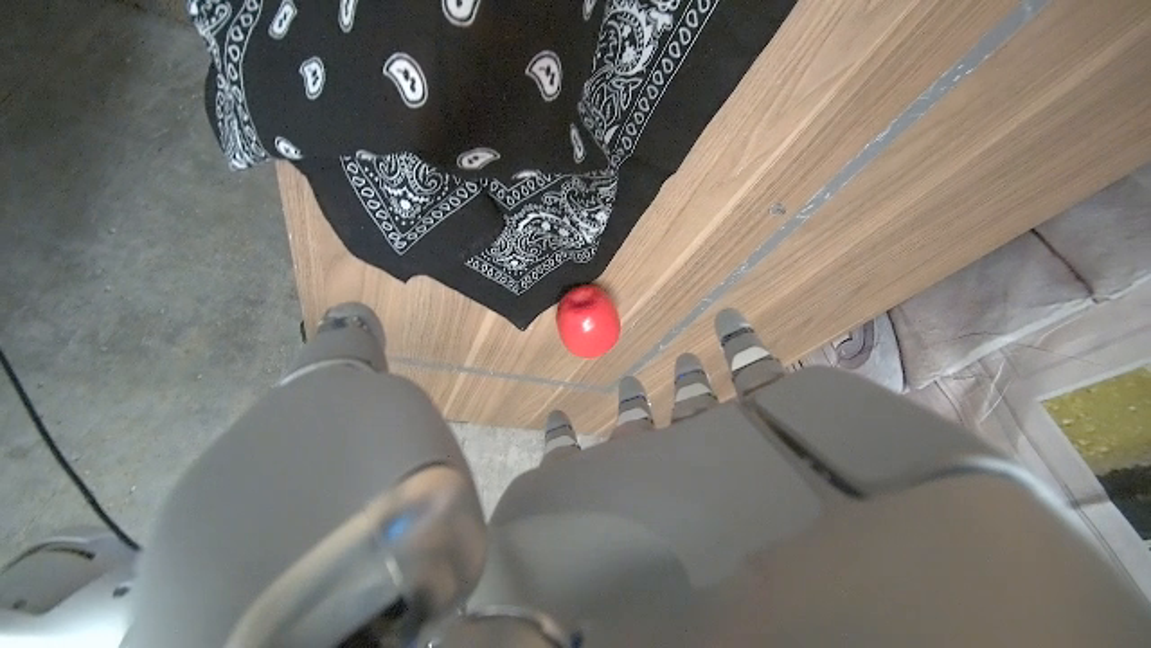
In reality, the red ball is 0.07 metres wide.
Comparing how far the red ball and the bandana are from the camera, the nearer is the bandana.
